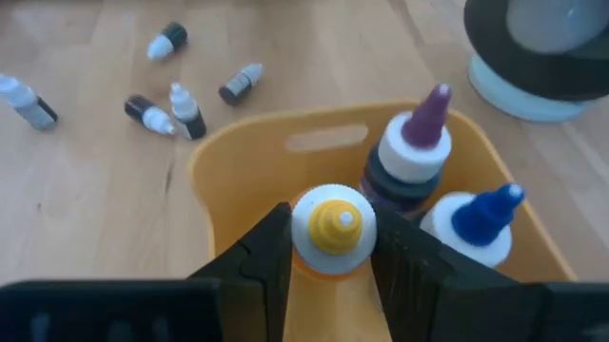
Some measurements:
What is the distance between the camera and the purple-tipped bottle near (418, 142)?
About 12.0 centimetres.
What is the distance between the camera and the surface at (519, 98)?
About 25.8 centimetres.
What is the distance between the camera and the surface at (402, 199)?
About 13.4 centimetres.
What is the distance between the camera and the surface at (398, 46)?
About 32.6 centimetres.
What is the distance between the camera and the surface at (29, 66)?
About 30.7 centimetres.
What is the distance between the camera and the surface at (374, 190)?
About 14.1 centimetres.
